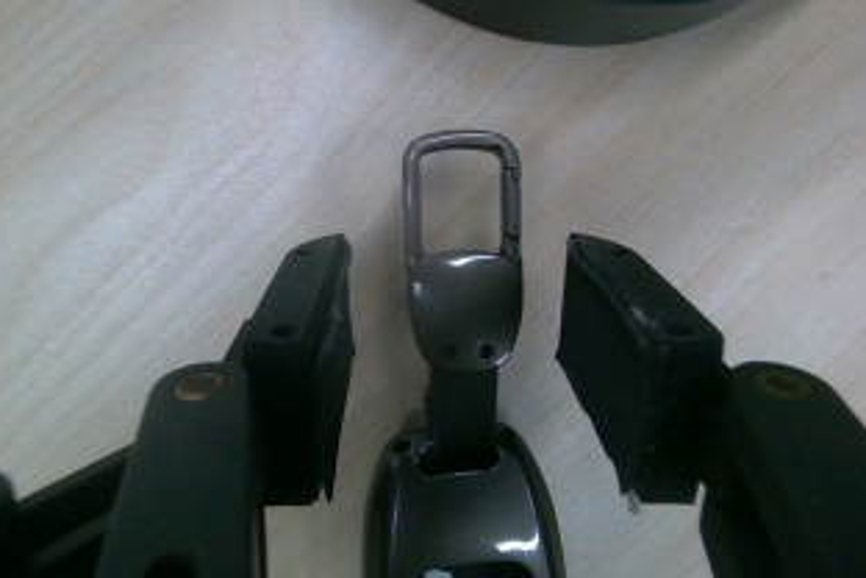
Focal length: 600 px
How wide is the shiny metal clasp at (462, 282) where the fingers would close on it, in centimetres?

1.7

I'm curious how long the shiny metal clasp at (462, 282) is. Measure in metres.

0.036

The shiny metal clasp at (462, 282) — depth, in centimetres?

8.8

